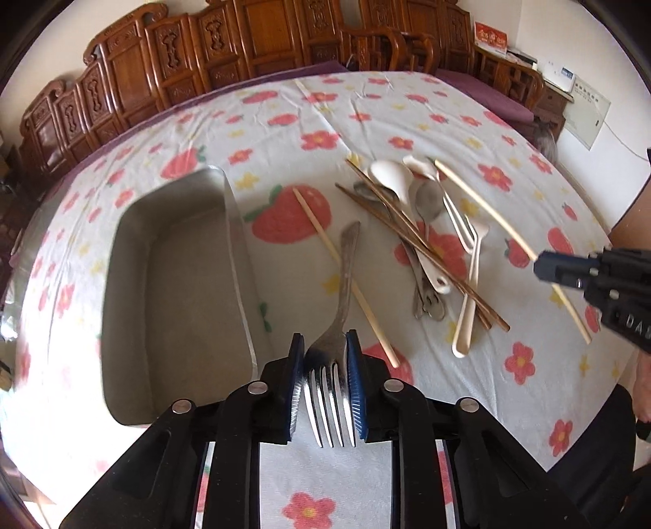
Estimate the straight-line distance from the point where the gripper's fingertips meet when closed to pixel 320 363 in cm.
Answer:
1.3

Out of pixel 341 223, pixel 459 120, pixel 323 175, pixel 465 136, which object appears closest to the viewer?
pixel 341 223

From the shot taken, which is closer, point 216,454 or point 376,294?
point 216,454

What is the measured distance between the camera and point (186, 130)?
37.4 centimetres

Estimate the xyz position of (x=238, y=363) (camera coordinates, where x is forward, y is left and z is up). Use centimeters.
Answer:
(16.7, 6.3, -6.3)

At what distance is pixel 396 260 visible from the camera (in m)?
0.203

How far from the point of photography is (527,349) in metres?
0.154

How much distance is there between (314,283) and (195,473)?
0.159 meters

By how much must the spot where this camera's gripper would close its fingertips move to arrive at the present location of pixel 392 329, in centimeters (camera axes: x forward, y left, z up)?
(4.4, -4.9, -0.3)

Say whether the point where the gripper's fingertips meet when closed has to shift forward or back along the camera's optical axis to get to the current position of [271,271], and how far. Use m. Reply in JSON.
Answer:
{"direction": "forward", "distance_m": 0.074}

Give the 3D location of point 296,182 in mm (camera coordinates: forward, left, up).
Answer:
(258, 31, 102)

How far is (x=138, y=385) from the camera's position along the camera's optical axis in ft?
0.466

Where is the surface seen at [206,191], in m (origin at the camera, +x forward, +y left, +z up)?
(0.218, 0.117, 0.085)

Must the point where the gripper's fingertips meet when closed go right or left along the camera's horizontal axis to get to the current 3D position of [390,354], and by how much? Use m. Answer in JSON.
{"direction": "right", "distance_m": 0.046}

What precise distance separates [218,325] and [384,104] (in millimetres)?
433

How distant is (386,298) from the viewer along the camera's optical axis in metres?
0.187

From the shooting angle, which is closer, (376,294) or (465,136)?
(376,294)

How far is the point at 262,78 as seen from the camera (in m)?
0.813

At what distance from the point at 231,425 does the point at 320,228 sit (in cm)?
18.4

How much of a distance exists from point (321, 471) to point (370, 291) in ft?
0.451

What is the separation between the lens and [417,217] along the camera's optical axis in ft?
0.724

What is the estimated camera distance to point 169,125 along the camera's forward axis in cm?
41.0

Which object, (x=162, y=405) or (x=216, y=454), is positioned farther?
(x=162, y=405)

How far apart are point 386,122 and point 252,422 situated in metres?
0.401

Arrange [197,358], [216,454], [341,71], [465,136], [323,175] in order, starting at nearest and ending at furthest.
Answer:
1. [216,454]
2. [197,358]
3. [323,175]
4. [465,136]
5. [341,71]

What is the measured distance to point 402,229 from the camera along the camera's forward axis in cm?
21.1

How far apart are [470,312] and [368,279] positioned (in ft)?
0.282
